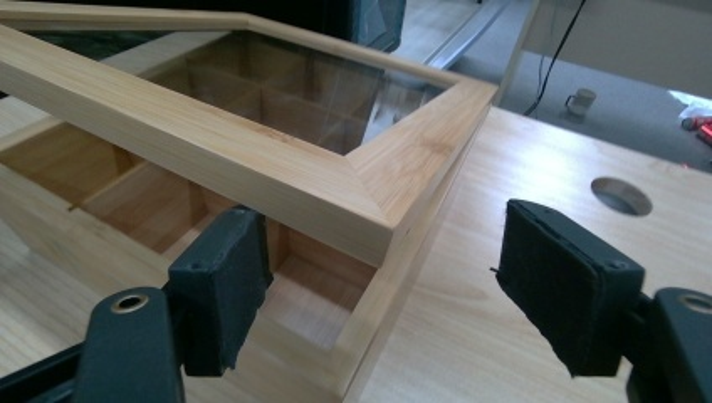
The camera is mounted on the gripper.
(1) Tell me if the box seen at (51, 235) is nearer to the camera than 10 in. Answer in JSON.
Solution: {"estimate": true}
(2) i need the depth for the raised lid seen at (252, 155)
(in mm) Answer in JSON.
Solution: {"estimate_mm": 81}
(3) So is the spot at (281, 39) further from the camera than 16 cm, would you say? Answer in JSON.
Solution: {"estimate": true}
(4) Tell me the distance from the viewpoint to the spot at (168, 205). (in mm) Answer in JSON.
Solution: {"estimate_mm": 218}
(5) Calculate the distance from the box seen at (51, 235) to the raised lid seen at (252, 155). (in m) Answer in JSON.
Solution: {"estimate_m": 0.159}
